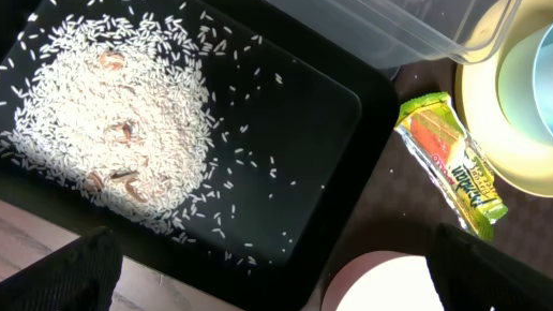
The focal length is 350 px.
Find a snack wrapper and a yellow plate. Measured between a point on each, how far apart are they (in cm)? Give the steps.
Snack wrapper: at (441, 143), depth: about 29.6 cm
Yellow plate: at (542, 169), depth: about 31.7 cm
Difference in the image plane: about 10.9 cm
Depth difference = 31.7 - 29.6 = 2.1 cm
Straight-line distance = sqrt(difference in the image plane^2 + depth difference^2) = sqrt(10.9^2 + 2.1^2) = 11.1 cm
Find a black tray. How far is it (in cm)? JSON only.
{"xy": [322, 118], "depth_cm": 28.1}
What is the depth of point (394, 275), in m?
0.238
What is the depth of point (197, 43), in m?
0.263
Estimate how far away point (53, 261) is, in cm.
7.1
